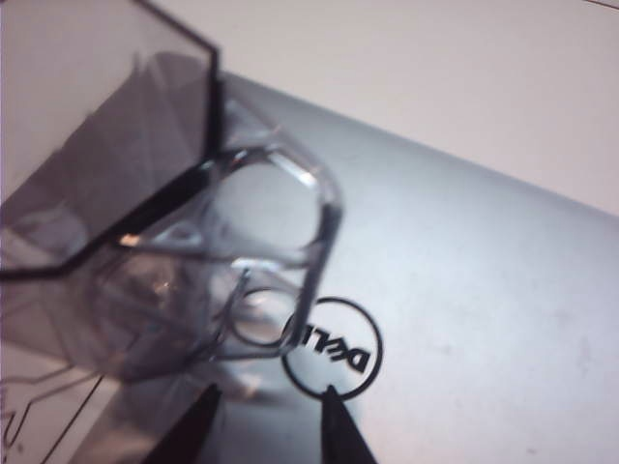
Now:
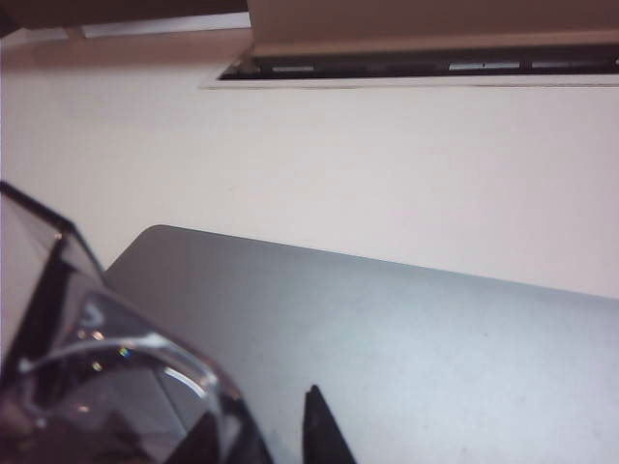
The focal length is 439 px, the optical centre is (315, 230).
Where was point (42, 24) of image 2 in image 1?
out of view
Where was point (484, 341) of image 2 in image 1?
[443, 205]
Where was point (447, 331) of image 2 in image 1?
[417, 193]
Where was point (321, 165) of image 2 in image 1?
[325, 24]
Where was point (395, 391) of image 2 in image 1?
[371, 229]
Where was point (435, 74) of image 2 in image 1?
out of view
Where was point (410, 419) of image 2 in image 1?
[379, 249]
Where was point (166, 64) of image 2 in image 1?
out of view
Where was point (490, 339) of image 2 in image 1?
[448, 204]
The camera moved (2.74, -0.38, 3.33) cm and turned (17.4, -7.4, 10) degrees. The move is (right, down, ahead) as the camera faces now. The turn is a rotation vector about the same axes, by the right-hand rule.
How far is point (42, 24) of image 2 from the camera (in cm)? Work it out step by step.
Match in image 1: out of view, so can't triangulate
Estimated depth: about 65.8 cm
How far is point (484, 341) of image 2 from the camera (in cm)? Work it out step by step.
Match in image 1: (443, 205)
Lens distortion: small
Corrected for the turn = (443, 205) rotated by (-17.4, 7.4, -10) degrees = (516, 313)
Parallax in x = 516 - 484 = 32 px
Pixels from centre = 516 - 315 = 201 px
Depth = (focal length * move right - pixels from centre * move ahead) / parallax = (439 * 2.74 - 201 * 3.33) / 32 = (1202.86 - 669.33) / 32 = 533.53 / 32 = 16.7 cm
